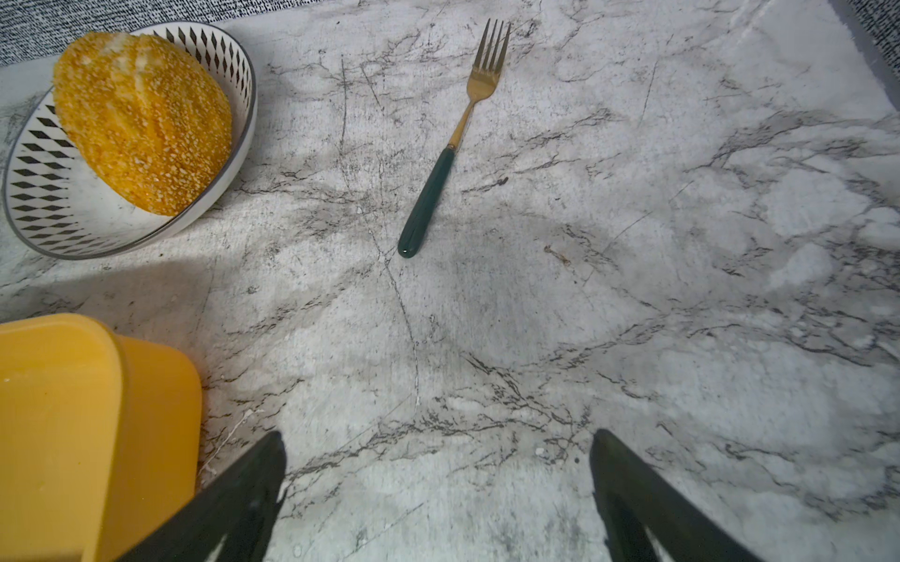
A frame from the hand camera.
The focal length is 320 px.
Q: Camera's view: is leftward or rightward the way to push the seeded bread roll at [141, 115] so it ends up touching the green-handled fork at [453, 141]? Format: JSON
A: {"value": "rightward"}
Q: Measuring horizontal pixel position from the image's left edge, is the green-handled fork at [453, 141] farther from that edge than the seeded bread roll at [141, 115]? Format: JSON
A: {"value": "yes"}
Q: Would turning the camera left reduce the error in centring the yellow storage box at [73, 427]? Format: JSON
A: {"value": "yes"}
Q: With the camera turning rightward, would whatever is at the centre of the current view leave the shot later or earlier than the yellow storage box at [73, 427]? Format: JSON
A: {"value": "later"}
